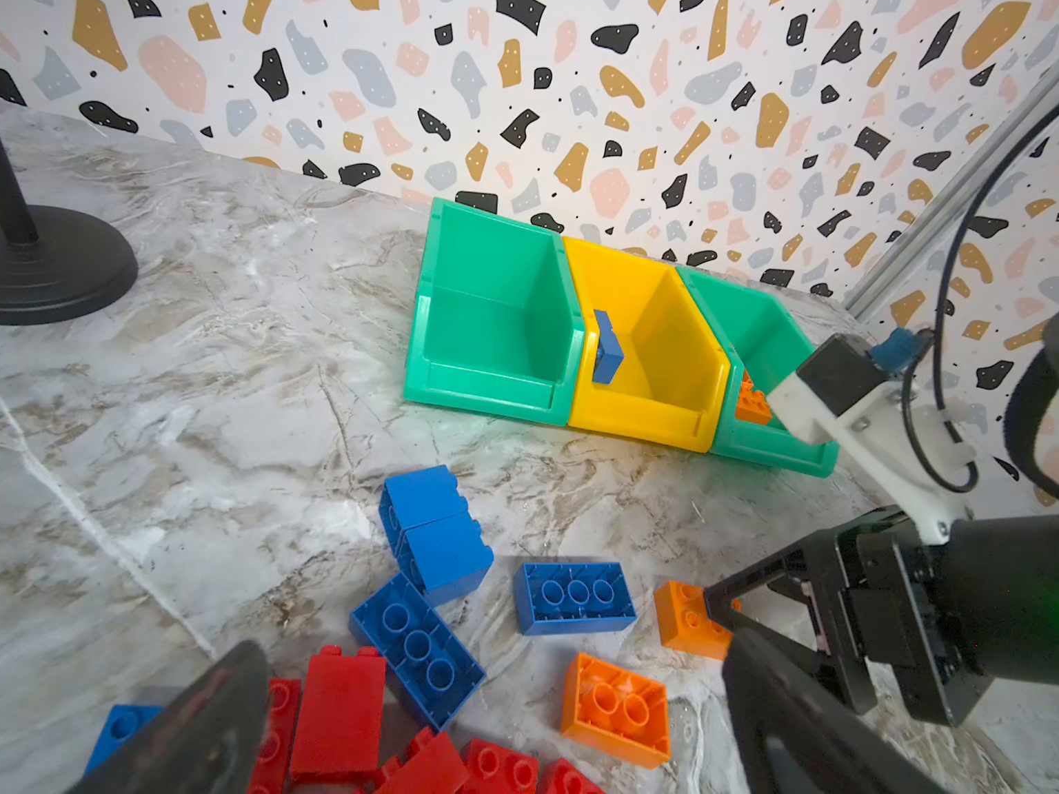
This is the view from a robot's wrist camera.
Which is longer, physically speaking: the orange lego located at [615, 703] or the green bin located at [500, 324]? The green bin
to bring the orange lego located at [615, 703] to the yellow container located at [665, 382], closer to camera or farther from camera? Farther
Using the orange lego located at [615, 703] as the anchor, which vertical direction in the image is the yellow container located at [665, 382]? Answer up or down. Up
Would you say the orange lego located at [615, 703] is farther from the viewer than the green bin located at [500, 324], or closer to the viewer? Closer
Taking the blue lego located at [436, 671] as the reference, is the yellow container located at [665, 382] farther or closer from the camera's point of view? Farther
